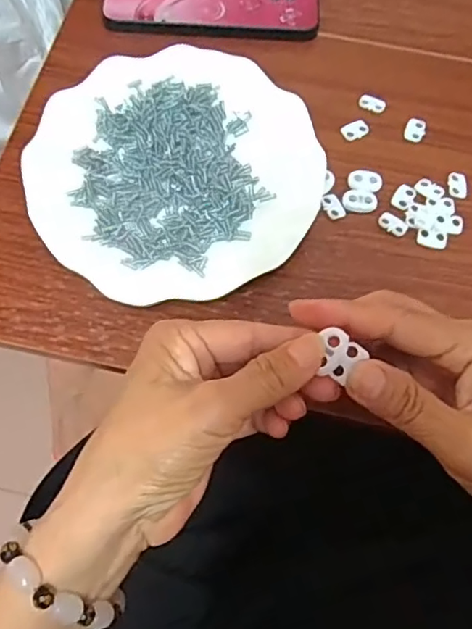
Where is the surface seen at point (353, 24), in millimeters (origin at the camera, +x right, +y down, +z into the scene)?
(93, -229, 441)

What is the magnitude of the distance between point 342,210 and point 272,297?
0.07 m

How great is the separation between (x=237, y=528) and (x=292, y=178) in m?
0.27

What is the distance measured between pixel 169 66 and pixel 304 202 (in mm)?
140

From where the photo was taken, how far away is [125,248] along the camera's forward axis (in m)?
0.35

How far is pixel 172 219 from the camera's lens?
36.0 cm

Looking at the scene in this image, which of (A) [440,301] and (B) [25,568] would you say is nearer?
(B) [25,568]

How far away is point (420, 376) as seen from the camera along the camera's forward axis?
30.0 cm

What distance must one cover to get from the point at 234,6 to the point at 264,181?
0.513 ft

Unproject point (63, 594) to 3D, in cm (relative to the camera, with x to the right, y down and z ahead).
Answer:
(-6.6, 10.7, 22.3)

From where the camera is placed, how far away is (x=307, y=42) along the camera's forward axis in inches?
16.88

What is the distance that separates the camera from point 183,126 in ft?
1.25

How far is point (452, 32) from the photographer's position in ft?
1.45

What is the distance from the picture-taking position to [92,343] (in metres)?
0.34

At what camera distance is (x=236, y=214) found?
36.4cm

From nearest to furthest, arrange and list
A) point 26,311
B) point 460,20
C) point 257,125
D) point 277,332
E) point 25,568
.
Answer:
1. point 25,568
2. point 277,332
3. point 26,311
4. point 257,125
5. point 460,20

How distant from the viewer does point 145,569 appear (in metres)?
0.39

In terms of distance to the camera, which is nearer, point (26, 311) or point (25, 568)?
point (25, 568)

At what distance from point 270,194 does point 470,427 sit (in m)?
0.20

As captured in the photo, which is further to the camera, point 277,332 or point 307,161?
point 307,161

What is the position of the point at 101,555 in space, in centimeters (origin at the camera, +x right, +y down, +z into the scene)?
(-5.2, 9.3, 22.6)

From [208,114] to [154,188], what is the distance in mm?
69

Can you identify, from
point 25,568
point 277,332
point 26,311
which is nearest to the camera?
point 25,568
